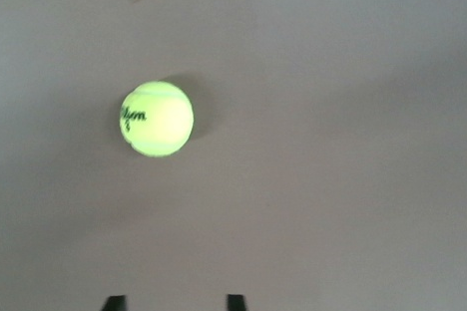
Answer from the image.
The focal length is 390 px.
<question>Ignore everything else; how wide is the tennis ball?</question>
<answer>approx. 6.5cm</answer>
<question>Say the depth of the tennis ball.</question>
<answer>approx. 33.1cm</answer>
